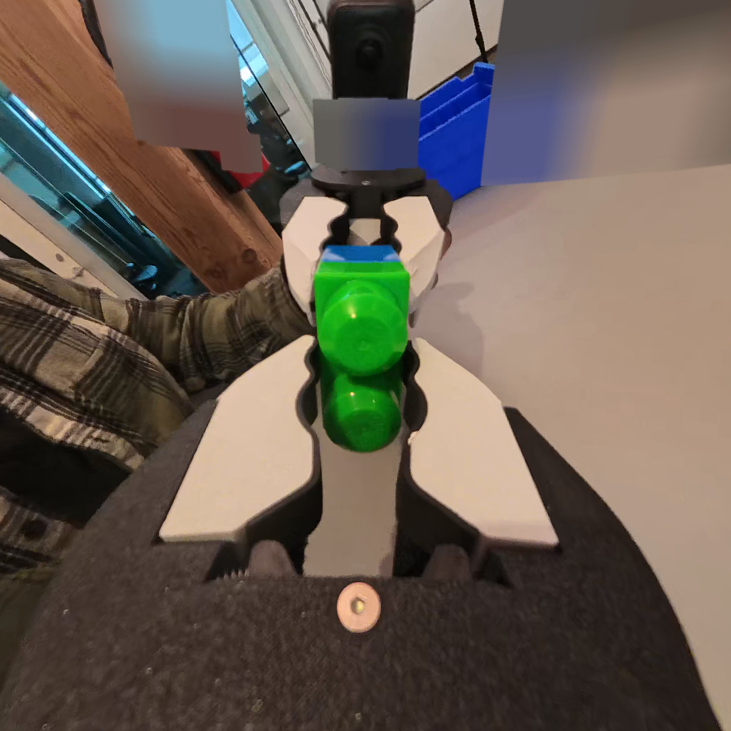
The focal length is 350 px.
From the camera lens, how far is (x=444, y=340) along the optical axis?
347 mm

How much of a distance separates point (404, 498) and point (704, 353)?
0.257 meters

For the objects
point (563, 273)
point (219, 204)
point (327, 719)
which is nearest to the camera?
point (327, 719)

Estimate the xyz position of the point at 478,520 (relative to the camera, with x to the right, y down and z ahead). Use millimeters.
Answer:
(21, 29, 65)

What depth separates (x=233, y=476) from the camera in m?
0.072

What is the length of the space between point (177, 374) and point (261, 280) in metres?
0.181

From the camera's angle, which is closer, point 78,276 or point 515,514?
point 515,514

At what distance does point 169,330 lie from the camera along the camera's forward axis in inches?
17.15

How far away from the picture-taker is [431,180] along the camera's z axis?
0.225m

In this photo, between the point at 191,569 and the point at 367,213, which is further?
the point at 367,213

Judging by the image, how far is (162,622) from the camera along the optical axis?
4.7 cm

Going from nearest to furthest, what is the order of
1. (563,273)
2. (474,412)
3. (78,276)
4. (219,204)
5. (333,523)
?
(474,412)
(333,523)
(563,273)
(219,204)
(78,276)

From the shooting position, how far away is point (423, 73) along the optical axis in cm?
404.0

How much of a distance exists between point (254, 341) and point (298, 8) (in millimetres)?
4742

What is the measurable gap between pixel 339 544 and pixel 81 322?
330mm

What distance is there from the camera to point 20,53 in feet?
1.848

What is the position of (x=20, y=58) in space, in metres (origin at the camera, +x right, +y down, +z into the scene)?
(-0.566, -0.504, 0.567)

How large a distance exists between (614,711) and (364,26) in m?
0.254

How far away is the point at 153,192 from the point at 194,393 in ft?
1.609

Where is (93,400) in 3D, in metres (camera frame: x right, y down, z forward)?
(-0.242, 0.031, 0.306)

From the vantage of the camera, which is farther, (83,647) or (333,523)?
(333,523)

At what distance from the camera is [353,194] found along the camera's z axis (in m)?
0.211

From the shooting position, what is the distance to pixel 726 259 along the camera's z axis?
25.6 cm
